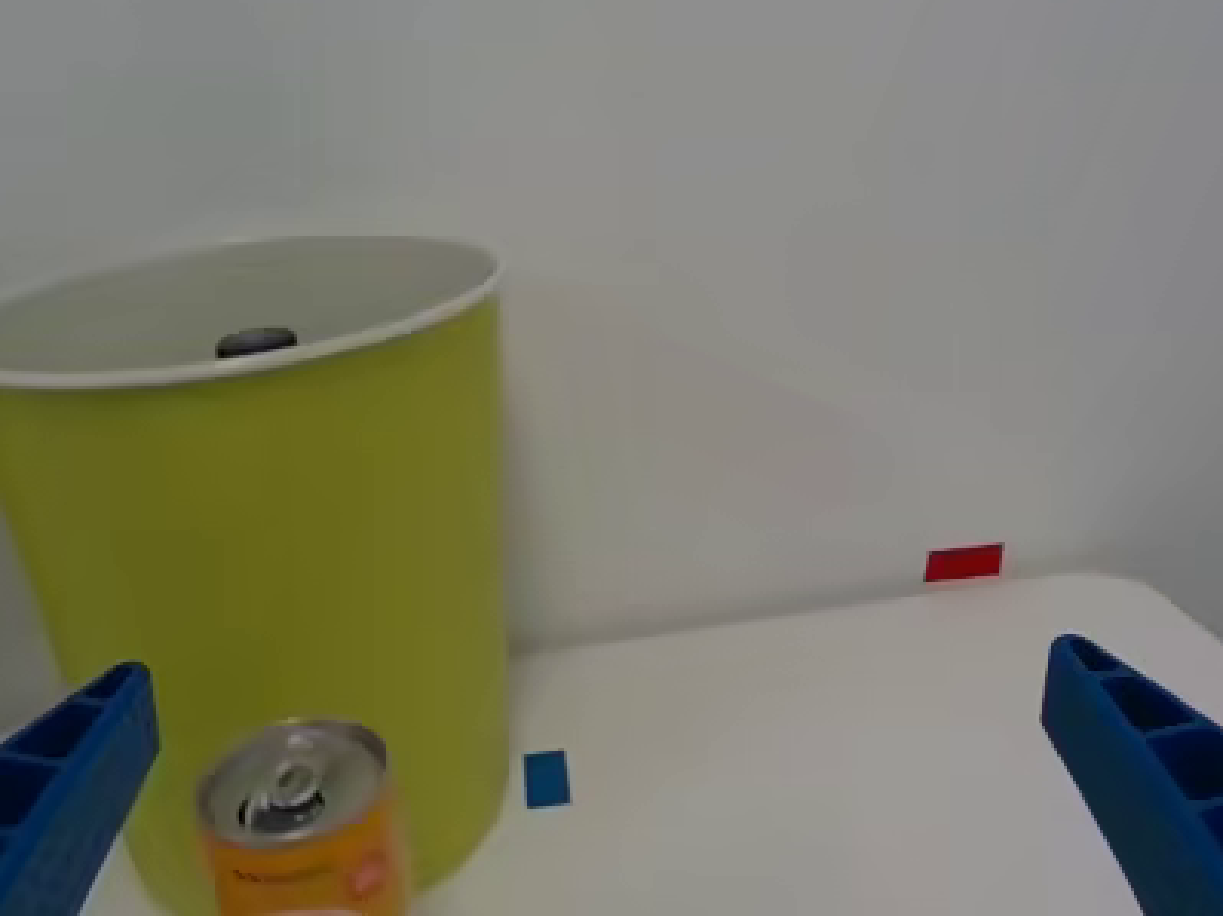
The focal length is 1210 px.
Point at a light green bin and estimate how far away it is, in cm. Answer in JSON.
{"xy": [237, 577], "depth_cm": 38.6}
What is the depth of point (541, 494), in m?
0.597
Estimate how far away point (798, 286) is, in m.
0.583
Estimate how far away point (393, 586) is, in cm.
41.7
